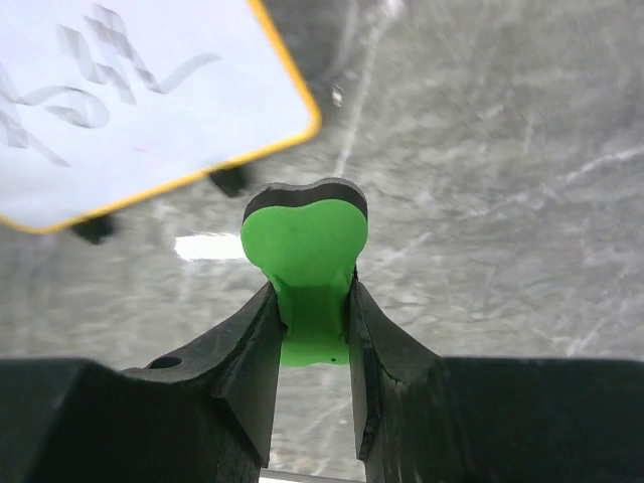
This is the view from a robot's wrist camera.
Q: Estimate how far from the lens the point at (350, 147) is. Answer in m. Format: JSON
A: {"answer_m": 0.307}
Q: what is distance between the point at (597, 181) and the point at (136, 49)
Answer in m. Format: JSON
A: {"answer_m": 0.315}
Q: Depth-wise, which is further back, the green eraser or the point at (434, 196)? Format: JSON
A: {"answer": "point at (434, 196)"}
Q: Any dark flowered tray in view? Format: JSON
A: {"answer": false}
